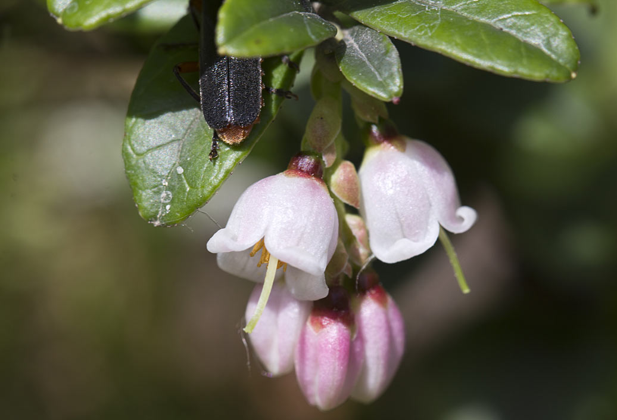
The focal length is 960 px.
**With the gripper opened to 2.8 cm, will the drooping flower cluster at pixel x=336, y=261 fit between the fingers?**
yes

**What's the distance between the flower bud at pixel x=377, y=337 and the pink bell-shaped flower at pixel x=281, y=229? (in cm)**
about 0.9 cm

